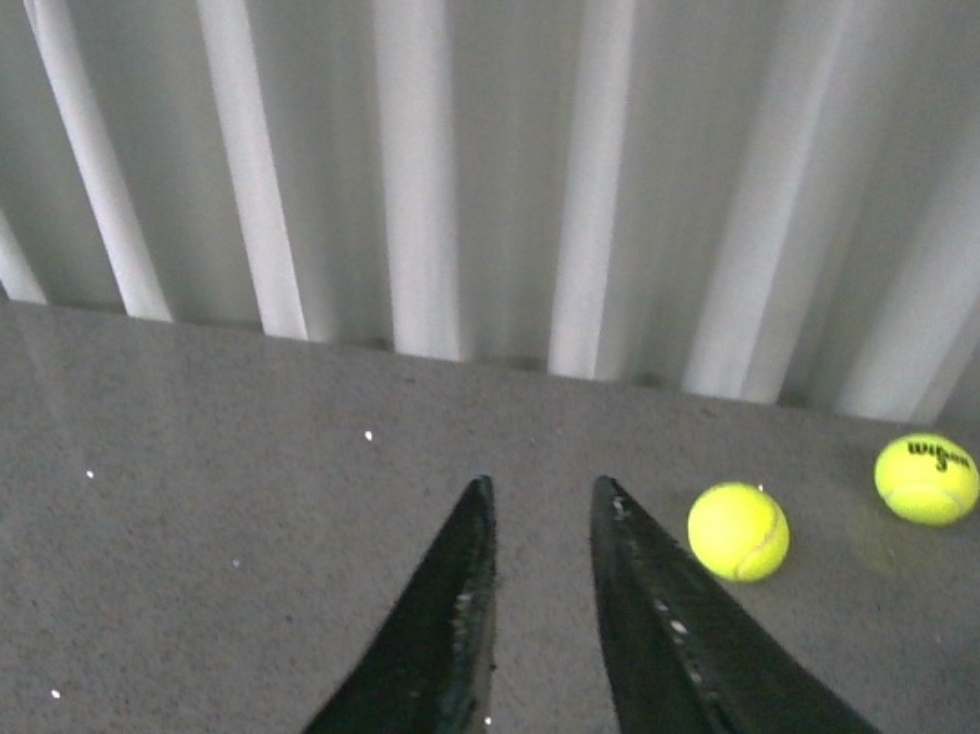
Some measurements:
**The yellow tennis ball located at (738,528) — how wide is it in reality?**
My estimate is 6.6 centimeters.

